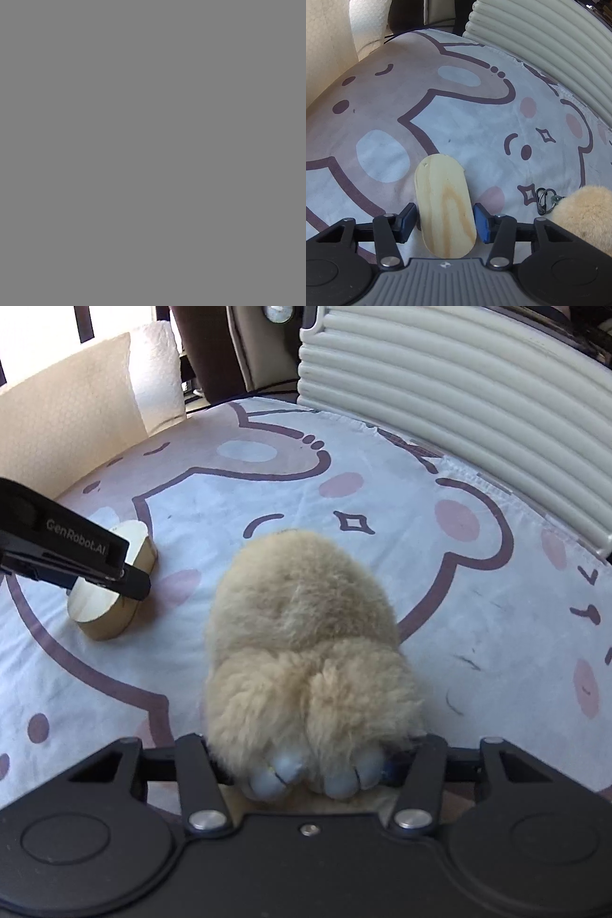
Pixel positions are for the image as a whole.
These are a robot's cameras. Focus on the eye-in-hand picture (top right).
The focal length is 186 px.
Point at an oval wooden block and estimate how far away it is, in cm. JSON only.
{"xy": [445, 206], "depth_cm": 14.8}
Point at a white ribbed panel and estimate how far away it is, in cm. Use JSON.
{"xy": [556, 41], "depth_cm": 23.2}
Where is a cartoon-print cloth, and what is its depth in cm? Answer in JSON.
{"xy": [465, 122], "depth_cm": 21.6}
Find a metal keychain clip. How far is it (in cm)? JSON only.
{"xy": [544, 200], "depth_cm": 19.3}
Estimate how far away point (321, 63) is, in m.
0.19
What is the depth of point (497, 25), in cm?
26.1
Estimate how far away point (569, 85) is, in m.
0.29
